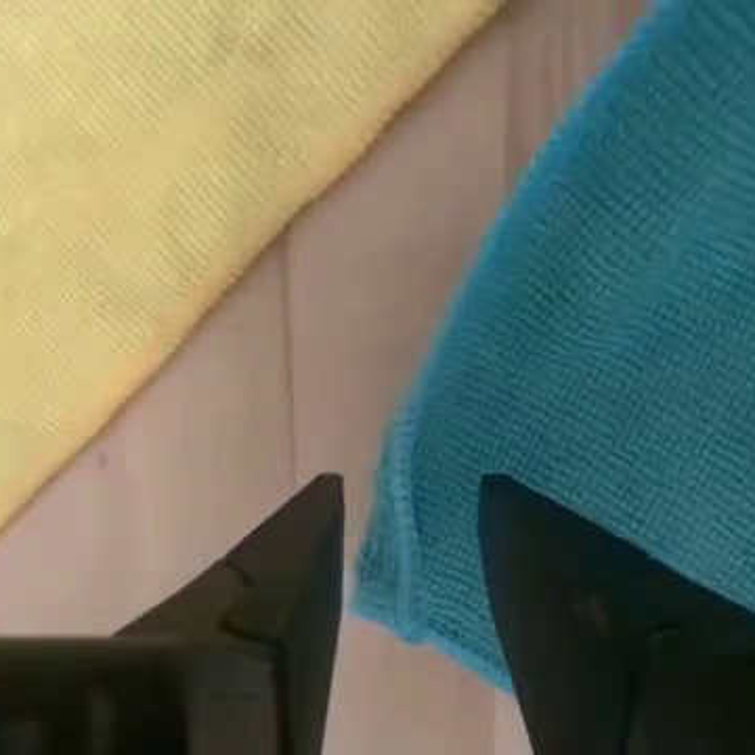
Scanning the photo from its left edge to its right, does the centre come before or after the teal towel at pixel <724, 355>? Before.
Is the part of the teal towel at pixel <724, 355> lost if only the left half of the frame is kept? Yes.
